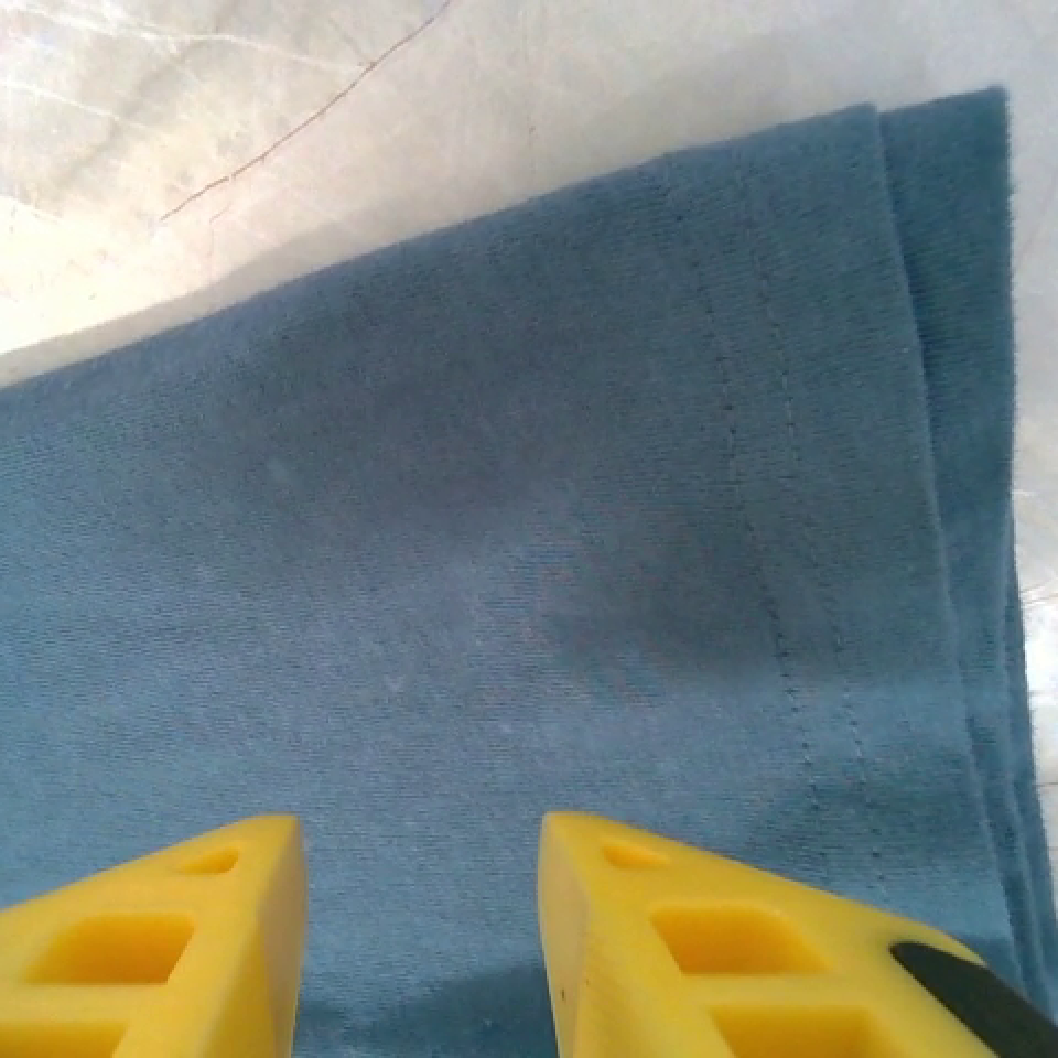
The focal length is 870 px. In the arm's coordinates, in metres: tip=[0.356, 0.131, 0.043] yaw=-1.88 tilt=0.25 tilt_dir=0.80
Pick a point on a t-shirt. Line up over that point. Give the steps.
T-shirt: at (437, 574)
Going straight down, the gripper lands at: (464, 709)
Error right in the image ~ -0.004 m
Error up in the image ~ 0.021 m
Image right, in the arm's axes = (cos(yaw), sin(yaw)) = (cos(-1.88), sin(-1.88)) = (-0.304, -0.953)
Image up, in the arm's axes = (-sin(yaw), cos(yaw)) = (0.953, -0.304)
Move = error right * image right + error up * image up = -0.004 * (-0.304, -0.953) + 0.021 * (0.953, -0.304) = (0.021, -0.003) m
Target = tip + move = (0.356, 0.131) + (0.021, -0.003) = (0.377, 0.128) m
Distance to move = sqrt(0.021**2 + (-0.003)**2) = 0.021 m
Lined up to begin with (within 0.02 m)? 0.021 >= 0.02, so no
